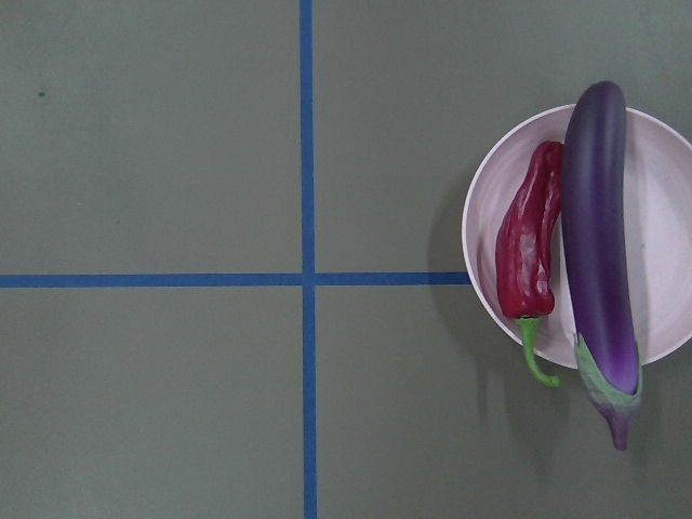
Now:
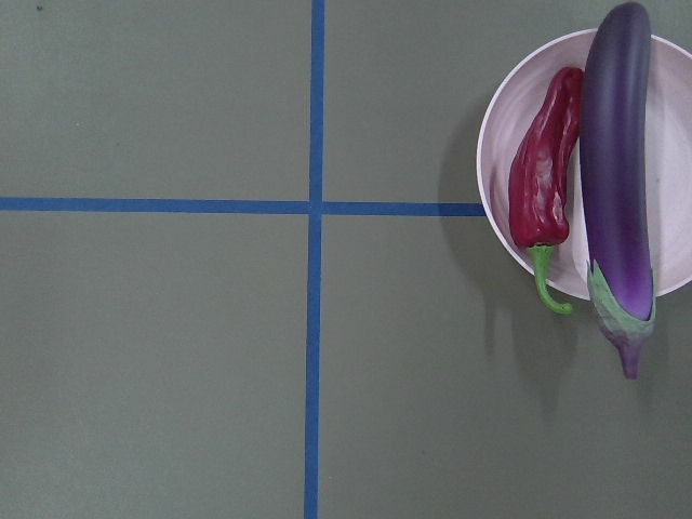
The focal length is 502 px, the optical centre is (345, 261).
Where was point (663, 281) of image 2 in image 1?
[651, 349]
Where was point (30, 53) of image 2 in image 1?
[34, 137]
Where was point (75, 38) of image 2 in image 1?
[76, 121]
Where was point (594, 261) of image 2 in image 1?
[580, 334]
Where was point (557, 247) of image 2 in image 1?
[545, 316]
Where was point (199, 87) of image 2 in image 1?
[195, 165]
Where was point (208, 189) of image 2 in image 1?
[204, 264]
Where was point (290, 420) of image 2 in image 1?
[287, 489]
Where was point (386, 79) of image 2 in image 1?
[374, 153]
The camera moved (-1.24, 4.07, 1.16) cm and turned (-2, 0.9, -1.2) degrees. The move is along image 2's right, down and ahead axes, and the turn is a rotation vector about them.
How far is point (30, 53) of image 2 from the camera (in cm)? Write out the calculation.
Match in image 1: (34, 137)
Lens distortion: small
With the camera's turn undone = (34, 137) rotated by (2, -0.9, 1.2) degrees = (23, 110)
Disparity in y = 110 - 53 = 57 px
Pixels from centre = 110 - 261 = -151 px
Depth = (focal length * move down - pixels from centre * move ahead) / disparity = (502 * 4.07 - (-151) * 1.16) / 57 = (2043.14 - (-175.16)) / 57 = 2218.3 / 57 = 38.9 cm
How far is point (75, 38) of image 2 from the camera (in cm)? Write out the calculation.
Match in image 1: (76, 121)
Lens distortion: small
With the camera's turn undone = (76, 121) rotated by (2, -0.9, 1.2) degrees = (66, 95)
Disparity in y = 95 - 38 = 57 px
Pixels from centre = 95 - 261 = -166 px
Depth = (focal length * move down - pixels from centre * move ahead) / disparity = (502 * 4.07 - (-166) * 1.16) / 57 = (2043.14 - (-192.56)) / 57 = 2235.7 / 57 = 39.2 cm
